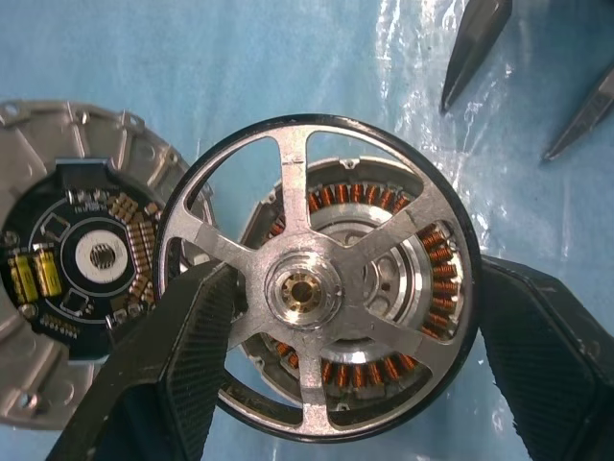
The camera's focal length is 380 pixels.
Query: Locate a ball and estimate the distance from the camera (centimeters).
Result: I don't see a ball.
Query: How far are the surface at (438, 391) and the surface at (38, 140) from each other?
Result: Looks like 12.4 centimetres.
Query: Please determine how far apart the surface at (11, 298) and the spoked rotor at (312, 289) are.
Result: About 7.6 centimetres, straight-line.
